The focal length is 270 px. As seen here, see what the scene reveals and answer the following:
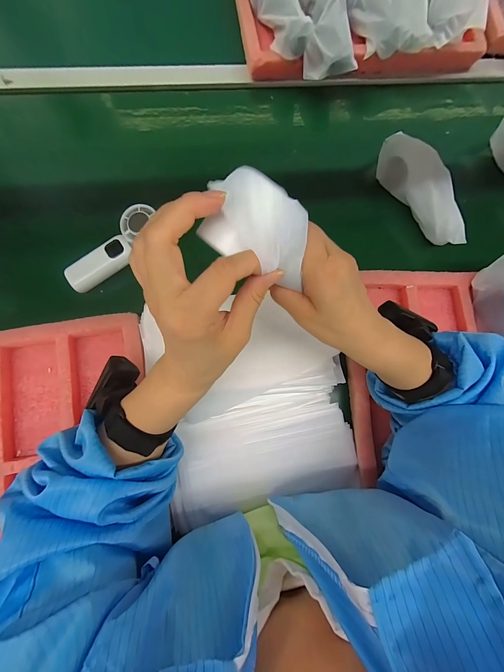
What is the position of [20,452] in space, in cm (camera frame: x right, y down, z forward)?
(-28.3, 14.3, 32.9)

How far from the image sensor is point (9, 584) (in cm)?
21.8

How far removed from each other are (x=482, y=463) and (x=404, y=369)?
0.093 meters

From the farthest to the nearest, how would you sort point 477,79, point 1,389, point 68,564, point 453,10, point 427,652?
point 477,79
point 453,10
point 1,389
point 68,564
point 427,652

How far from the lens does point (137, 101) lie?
1.451 ft

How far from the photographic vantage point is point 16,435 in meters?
0.334

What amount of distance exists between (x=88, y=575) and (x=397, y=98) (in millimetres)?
851

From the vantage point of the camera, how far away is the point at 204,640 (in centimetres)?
17.4

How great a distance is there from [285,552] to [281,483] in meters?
0.112

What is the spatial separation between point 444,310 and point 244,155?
41.4 cm

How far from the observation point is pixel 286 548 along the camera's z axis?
0.826ft

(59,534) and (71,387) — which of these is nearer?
(59,534)

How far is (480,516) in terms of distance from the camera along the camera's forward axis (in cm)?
18.5

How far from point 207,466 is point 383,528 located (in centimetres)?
21.1

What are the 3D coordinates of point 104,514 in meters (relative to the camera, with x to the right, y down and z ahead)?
(-0.126, 0.152, 0.229)

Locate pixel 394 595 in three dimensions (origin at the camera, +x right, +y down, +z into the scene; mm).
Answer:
(83, 151, 157)

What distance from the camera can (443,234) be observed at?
403 mm

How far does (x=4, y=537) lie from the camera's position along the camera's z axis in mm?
209

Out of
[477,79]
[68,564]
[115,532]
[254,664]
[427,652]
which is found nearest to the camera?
[427,652]

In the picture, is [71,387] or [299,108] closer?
[71,387]

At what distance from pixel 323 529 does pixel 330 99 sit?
27.42 inches

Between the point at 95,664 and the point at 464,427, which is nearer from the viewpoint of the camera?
the point at 95,664

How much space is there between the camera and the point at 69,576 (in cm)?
20.3
